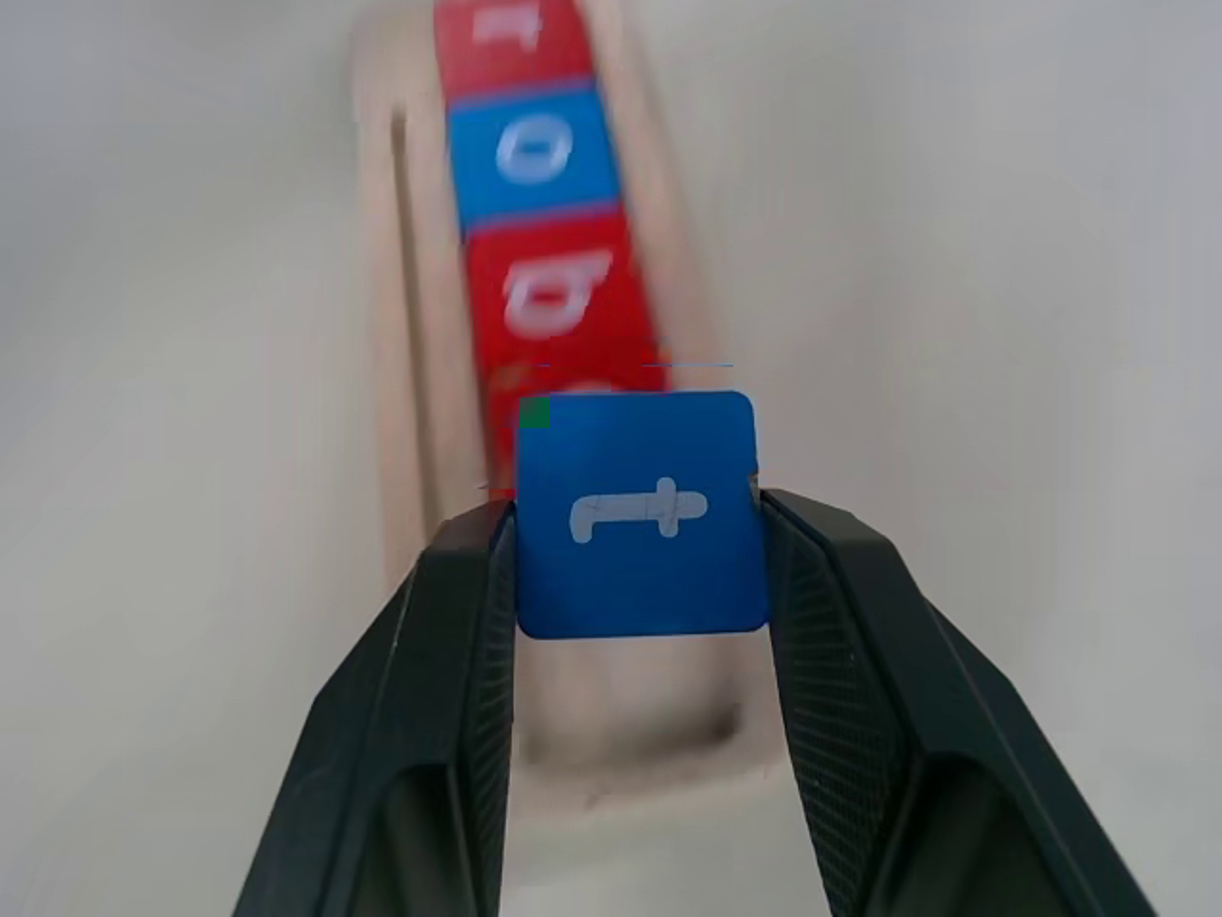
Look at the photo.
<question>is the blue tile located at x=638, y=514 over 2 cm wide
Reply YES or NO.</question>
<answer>YES.</answer>
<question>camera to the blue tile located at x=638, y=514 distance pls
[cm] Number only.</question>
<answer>9.4</answer>
